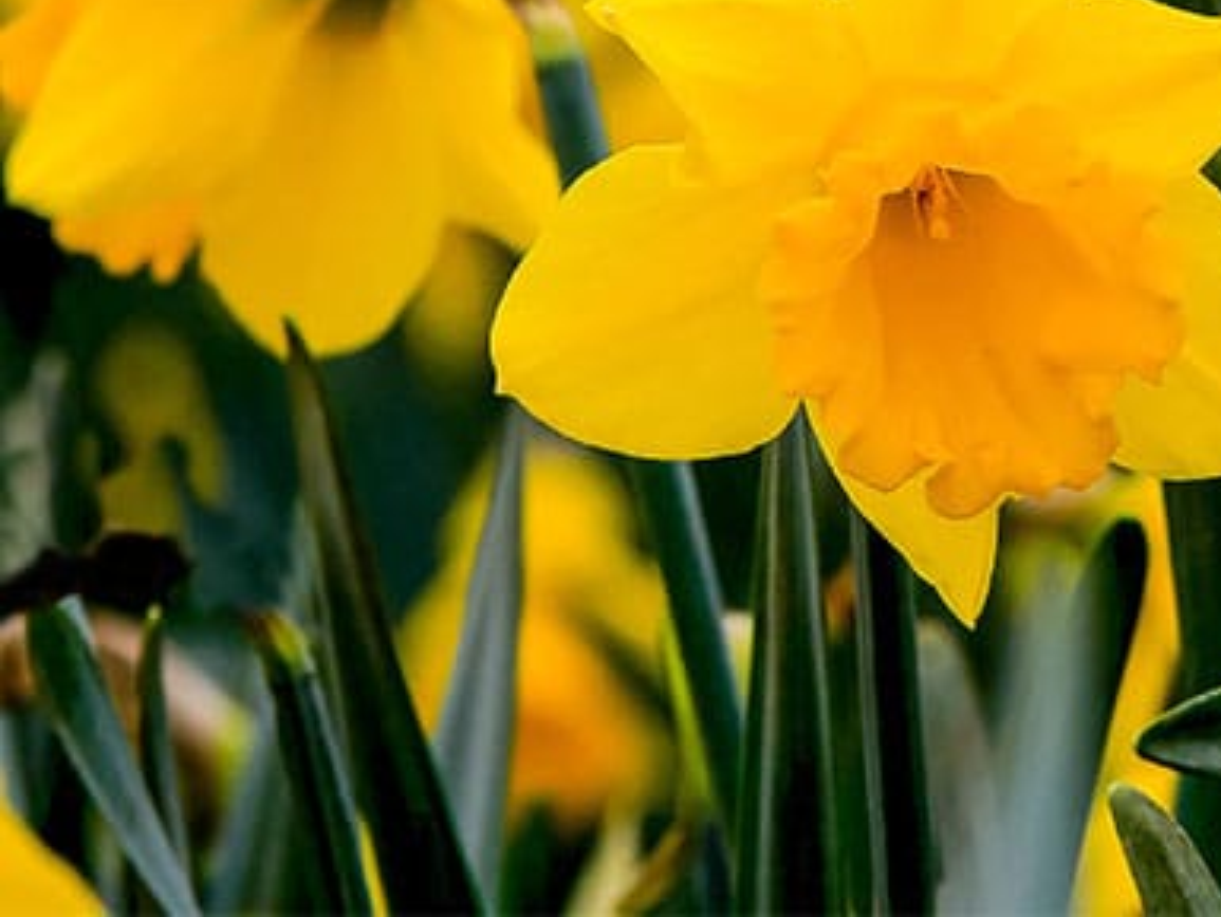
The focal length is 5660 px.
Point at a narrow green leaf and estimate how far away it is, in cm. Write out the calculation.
Pixel: (369, 674)
Edge pixels: (287, 331), (432, 909)
Span in pixels = sqrt((432 - 287)**2 + (909 - 331)**2) = 596 px
True span ~ 7.7 cm
Distance = focal length * true span / span in pixels = 5660 * 7.7 / 596 = 73.1 cm
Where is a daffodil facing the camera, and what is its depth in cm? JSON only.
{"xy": [924, 217], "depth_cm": 65.5}
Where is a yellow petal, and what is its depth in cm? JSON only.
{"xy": [1162, 74], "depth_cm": 63.1}
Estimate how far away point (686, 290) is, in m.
0.636
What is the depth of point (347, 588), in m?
0.738
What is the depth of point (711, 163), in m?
0.624
